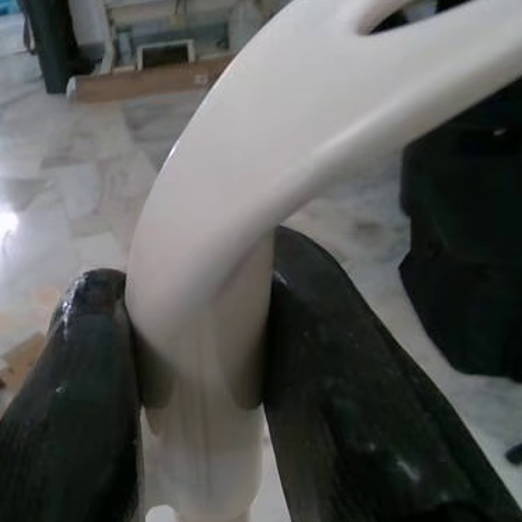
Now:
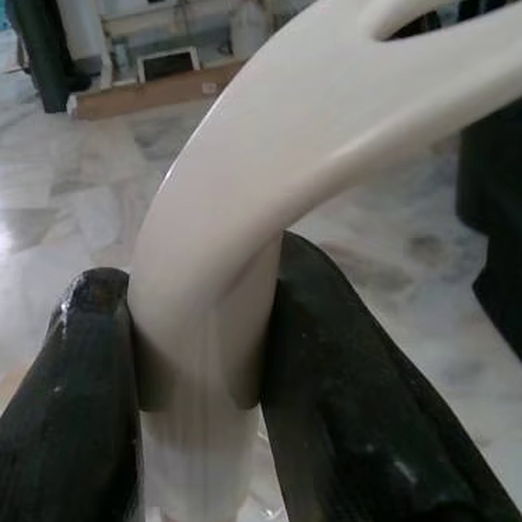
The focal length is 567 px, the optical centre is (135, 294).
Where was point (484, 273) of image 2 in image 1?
[408, 255]
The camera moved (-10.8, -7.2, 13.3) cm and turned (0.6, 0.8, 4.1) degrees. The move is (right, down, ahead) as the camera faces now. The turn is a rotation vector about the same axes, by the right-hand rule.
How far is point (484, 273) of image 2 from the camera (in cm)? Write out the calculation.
Same point in image 1: (408, 255)
Lens distortion: small
With the camera's turn undone = (408, 255) rotated by (-0.6, -0.8, -4.1) degrees = (395, 242)
Shift in x = 395 - 484 = -89 px
Pixels from centre = 395 - 135 = 260 px
Depth = (focal length * move right - pixels from centre * move ahead) / shift = (567 * (-10.8) - 260 * 13.3) / (-89) = (-6123.6 - 3458) / (-89) = -9581.6 / (-89) = 107.7 cm
